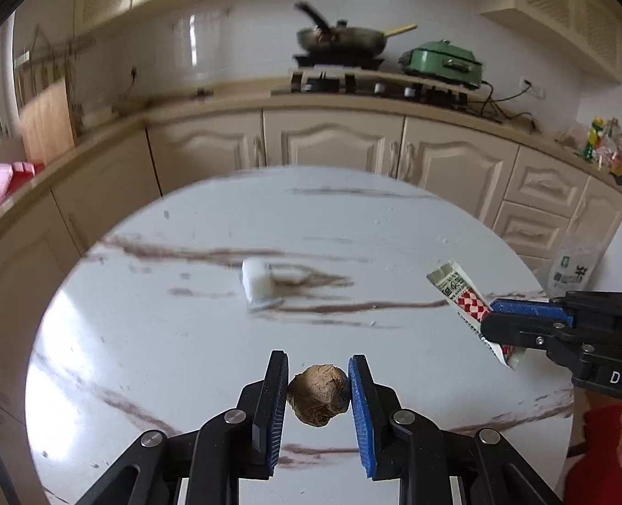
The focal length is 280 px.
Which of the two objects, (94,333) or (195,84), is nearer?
(94,333)

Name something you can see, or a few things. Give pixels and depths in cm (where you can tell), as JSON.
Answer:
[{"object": "red bin", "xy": [599, 456]}, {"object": "small white plastic cup", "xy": [258, 282], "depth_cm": 24.0}, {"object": "crumpled brown paper ball", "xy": [318, 400], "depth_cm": 9.9}, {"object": "green cooker", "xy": [446, 61], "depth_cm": 63.1}, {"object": "wok", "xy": [341, 40]}, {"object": "round marble table", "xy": [178, 359], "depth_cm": 19.2}]

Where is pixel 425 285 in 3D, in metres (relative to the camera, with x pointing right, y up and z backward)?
(0.105, -0.028, -0.252)

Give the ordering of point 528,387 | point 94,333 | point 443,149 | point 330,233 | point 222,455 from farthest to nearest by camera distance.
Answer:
point 443,149, point 330,233, point 94,333, point 528,387, point 222,455

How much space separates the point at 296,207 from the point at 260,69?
1.008m

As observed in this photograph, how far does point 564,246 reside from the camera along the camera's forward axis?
0.825m

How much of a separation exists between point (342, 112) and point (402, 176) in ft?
0.829

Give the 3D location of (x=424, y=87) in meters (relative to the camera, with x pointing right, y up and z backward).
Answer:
(0.331, 0.510, -0.724)

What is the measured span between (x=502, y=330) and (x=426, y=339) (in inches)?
2.60

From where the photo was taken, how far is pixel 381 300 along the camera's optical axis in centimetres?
23.7

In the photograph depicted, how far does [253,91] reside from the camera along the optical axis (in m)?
0.890

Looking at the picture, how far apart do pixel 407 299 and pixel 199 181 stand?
0.793 meters

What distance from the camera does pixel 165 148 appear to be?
2.551 ft

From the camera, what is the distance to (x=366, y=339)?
0.206 m

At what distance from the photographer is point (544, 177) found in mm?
700

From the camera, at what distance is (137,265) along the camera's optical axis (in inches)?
11.35

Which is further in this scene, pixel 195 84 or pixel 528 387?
pixel 195 84

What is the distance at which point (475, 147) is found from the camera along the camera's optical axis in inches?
27.53
